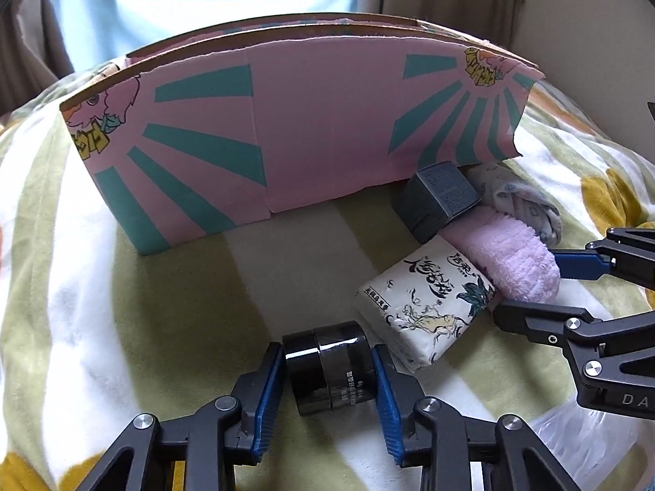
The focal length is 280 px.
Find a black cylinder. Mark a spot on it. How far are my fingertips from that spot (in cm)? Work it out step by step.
Where the fingertips would meet: pixel (327, 353), depth ≈ 13.1 cm
Black cylinder: pixel (329, 360), depth ≈ 10.1 cm
Ahead = object depth − fingertip depth = 10.1 − 13.1 = -3.0 cm
Right of the fingertips ≈ 0.1 cm
Down from the fingertips ≈ -0.5 cm
Total distance = √(ahead² + right² + down²) = √((-3.0)² + 0.1² + (-0.5)²) = 3.0 cm
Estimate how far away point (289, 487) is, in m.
0.090
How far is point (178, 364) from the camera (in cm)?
11.1
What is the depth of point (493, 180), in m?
0.153
